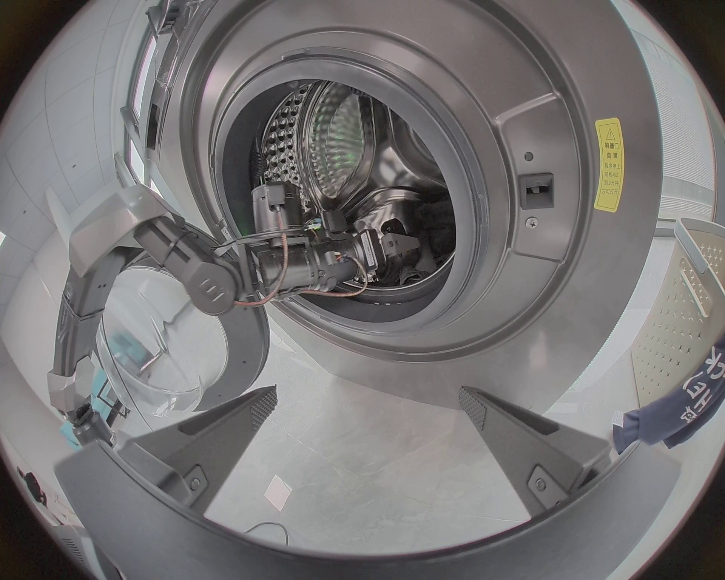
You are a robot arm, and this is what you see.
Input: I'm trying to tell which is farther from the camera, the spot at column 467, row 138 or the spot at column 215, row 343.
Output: spot at column 215, row 343
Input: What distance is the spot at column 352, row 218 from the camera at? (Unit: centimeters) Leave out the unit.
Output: 52.4
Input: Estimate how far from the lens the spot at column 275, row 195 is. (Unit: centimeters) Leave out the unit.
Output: 18.7
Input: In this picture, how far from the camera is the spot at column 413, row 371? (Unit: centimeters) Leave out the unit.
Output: 32.1
